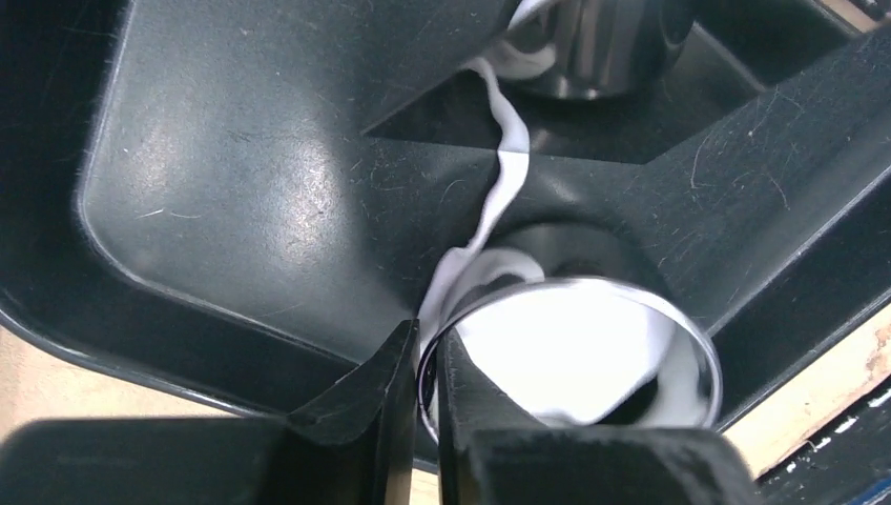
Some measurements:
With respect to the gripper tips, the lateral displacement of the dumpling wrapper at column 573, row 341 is 47 mm right.
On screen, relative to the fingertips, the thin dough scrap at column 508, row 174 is higher.
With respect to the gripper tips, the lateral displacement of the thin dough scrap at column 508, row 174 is 24 mm right.
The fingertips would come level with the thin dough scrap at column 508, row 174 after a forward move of 26 mm.
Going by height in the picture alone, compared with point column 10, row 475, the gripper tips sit higher.
